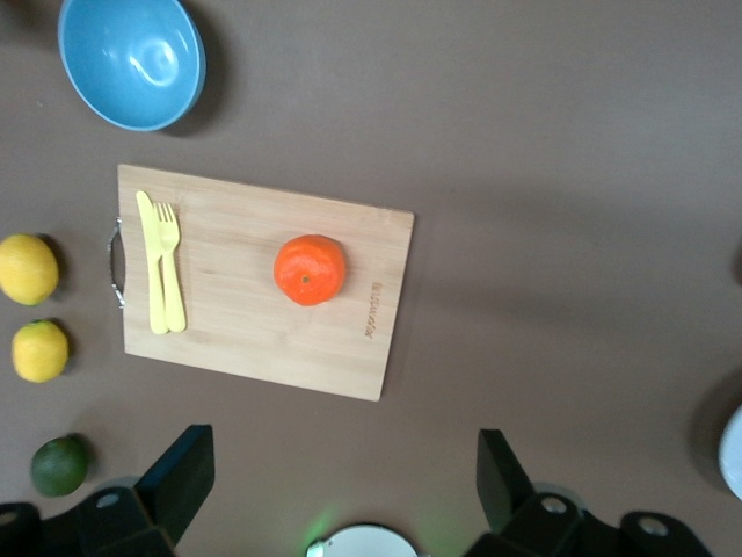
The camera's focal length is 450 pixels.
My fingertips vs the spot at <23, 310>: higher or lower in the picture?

The fingertips are lower in the picture.

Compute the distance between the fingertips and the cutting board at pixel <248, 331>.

Straight-line range from the fingertips to the cutting board: 40.7 centimetres.

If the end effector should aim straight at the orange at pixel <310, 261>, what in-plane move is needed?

For the TCP to aim directly at the orange at pixel <310, 261>, the required in-plane correction is 5.5 centimetres to the left and 5.9 centimetres up.

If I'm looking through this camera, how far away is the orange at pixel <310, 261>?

The distance between the lens and the orange at pixel <310, 261> is 45.1 centimetres.

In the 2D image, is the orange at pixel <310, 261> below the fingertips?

No.

